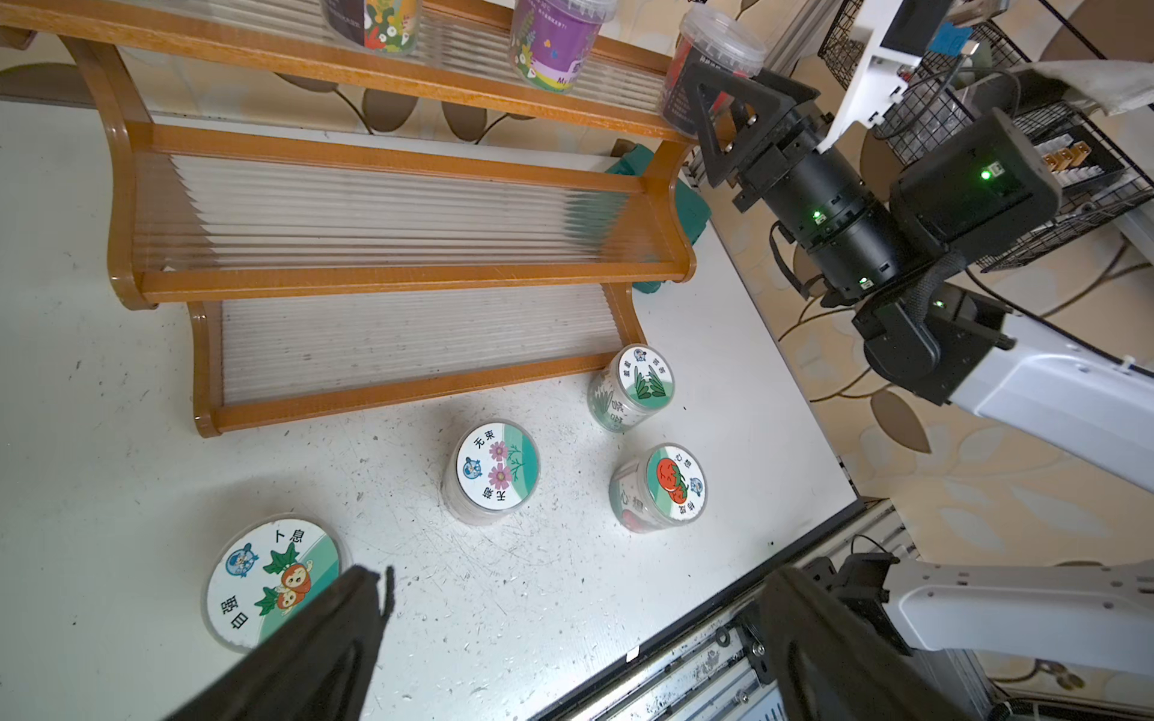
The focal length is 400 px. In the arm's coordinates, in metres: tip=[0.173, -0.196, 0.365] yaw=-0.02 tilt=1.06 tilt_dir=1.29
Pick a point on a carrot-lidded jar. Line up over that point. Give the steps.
Carrot-lidded jar: pixel (275, 580)
Spot straight below the gripper: (419, 607)
Error right in the image ≈ -0.106 m
Error up in the image ≈ 0.015 m
Image right, in the arm's axes = (cos(yaw), sin(yaw)) = (cos(-0.02), sin(-0.02)) = (1.000, -0.020)
Image up, in the arm's axes = (-sin(yaw), cos(yaw)) = (0.020, 1.000)
Move = error right × image right + error up × image up = -0.106 × (1.000, -0.020) + 0.015 × (0.020, 1.000) = (-0.106, 0.017) m
Goal = tip + move = (0.173, -0.196) + (-0.106, 0.017) = (0.067, -0.179) m
Distance to move = √((-0.106)² + 0.017²) = 0.107 m
Lined up before the move (within 0.02 m)? 0.107 ≥ 0.02, so no
